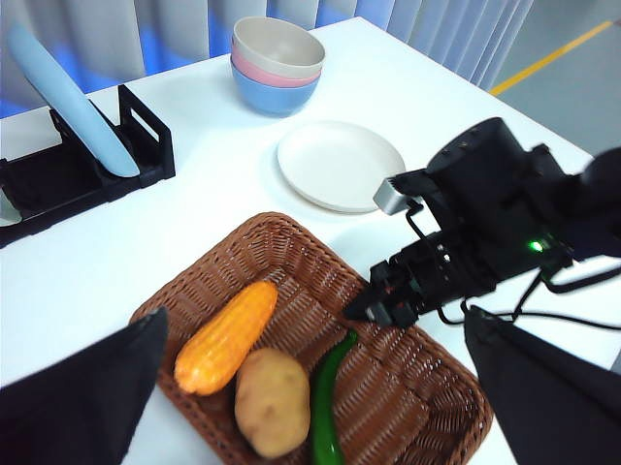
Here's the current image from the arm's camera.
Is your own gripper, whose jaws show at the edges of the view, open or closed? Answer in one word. Open
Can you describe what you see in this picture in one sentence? A black robotic hand reaches toward a brown wicker basket holding an orange corn cob, a potato and a long green vegetable, on a white table with a white plate, stacked bowls and a black rack holding a light blue plate.
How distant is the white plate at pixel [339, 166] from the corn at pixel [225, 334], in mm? ~365 mm
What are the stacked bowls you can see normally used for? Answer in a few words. Holding or serving food
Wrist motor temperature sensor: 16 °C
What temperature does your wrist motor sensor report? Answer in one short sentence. My wrist motor temperature is 16 °C.
